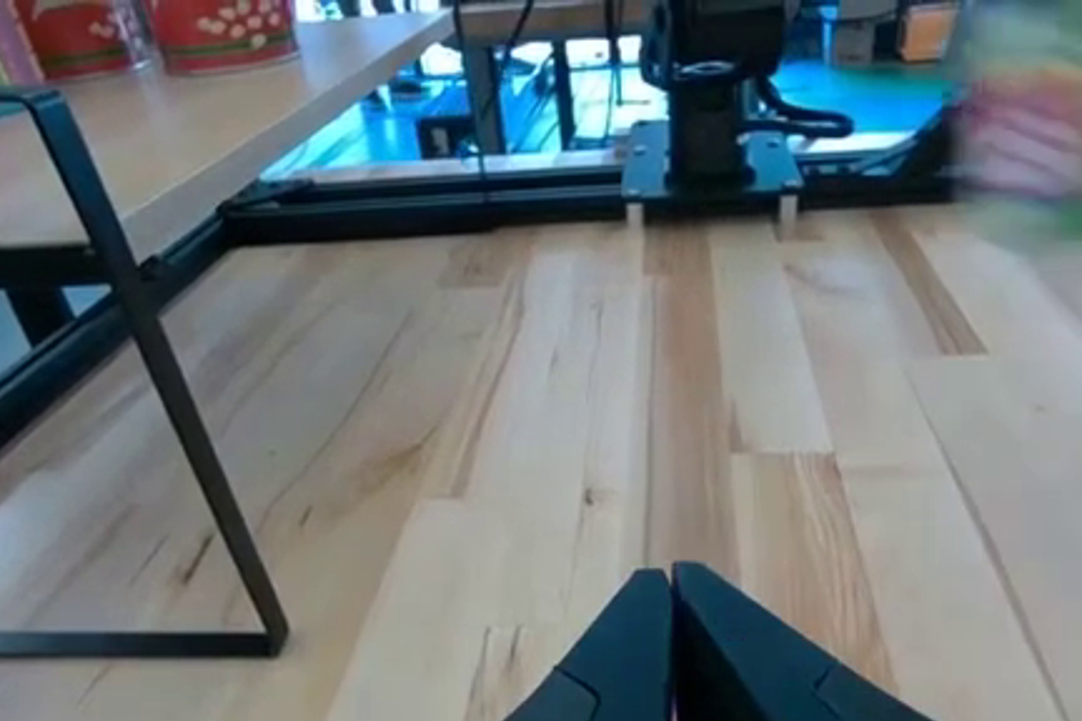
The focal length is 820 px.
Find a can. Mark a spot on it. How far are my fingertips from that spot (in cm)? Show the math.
Where the fingertips would meet: pixel (664, 601), depth ≈ 11.0 cm
Can: pixel (221, 36), depth ≈ 37.6 cm
Forward = object depth − fingertip depth = 37.6 − 11.0 = 26.6 cm
Right of the fingertips ≈ -18.2 cm
Down from the fingertips ≈ -21.7 cm
Straight-line distance = √(forward² + right² + down²) = √(26.6² + (-18.2)² + (-21.7)²) = 38.9 cm
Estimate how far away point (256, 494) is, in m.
0.362
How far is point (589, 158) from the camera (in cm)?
65.3
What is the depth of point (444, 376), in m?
0.434
